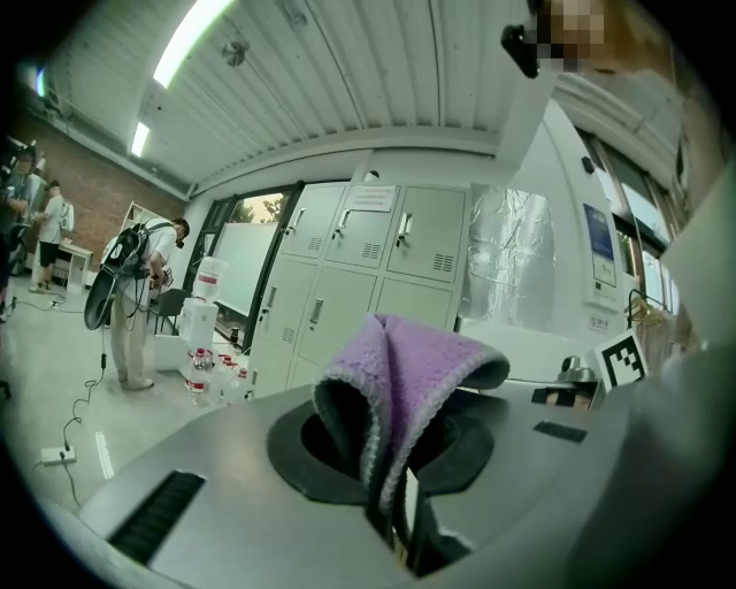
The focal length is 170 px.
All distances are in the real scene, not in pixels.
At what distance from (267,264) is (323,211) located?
1.460 m

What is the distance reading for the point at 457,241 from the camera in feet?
1.984

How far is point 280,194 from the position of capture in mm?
2160

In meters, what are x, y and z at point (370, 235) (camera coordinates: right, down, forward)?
(-0.001, -0.242, 0.707)

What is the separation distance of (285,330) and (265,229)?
2000mm

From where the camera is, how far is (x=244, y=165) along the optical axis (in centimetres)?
190.4

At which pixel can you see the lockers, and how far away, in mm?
[355, 259], 703 mm

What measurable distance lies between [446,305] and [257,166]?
2.827 m

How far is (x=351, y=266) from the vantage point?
0.703 meters

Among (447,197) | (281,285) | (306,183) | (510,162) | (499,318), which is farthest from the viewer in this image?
(306,183)

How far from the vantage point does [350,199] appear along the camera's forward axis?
0.774 meters

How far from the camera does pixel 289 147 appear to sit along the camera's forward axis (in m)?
1.621

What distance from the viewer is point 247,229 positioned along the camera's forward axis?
2.211m

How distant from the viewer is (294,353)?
2.298 ft

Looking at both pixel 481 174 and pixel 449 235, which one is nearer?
pixel 449 235

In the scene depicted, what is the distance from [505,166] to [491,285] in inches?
49.04

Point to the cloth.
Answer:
[404,368]

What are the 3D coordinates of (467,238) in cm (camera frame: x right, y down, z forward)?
(36.6, -20.6, 59.5)

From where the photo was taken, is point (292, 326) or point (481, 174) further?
point (481, 174)
